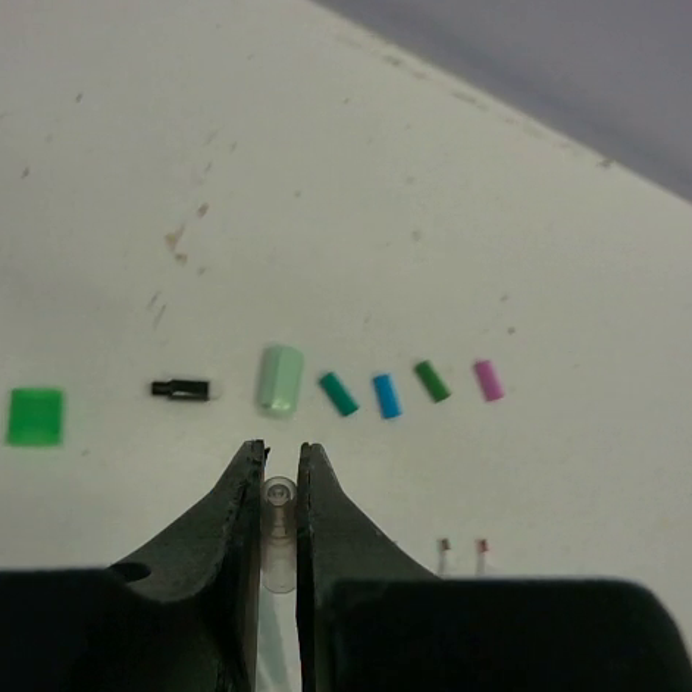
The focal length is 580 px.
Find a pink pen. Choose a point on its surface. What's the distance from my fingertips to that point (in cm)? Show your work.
Where the fingertips would meet: at (293, 451), depth ≈ 14.8 cm
Pink pen: at (489, 385), depth ≈ 43.5 cm
Ahead = object depth - fingertip depth = 43.5 - 14.8 = 28.7 cm
Right of the fingertips ≈ 13.3 cm
Down from the fingertips ≈ -0.3 cm
Total distance = √(ahead² + right² + down²) = √(28.7² + 13.3² + (-0.3)²) = 31.6 cm
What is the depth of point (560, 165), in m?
0.518
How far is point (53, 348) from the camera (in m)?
0.329
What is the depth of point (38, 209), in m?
0.340
